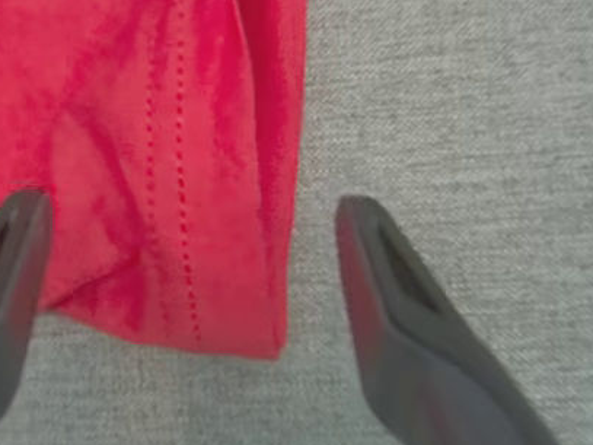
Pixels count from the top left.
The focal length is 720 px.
[INFO] closer to viewer the spot at pixel (490, 400) vs the spot at pixel (111, 372): spot at pixel (490, 400)
[INFO] straight-line distance the spot at pixel (111, 372) to the spot at pixel (490, 400) (cm): 7.5
[INFO] lens-to-spot at pixel (61, 270) distance (cm): 12.4
[INFO] the spot at pixel (254, 101) distance from viewpoint (cm): 12.5
[INFO] the spot at pixel (99, 2) camera range (cm): 12.7
[INFO] depth reading for the spot at pixel (104, 404) (cm): 13.0
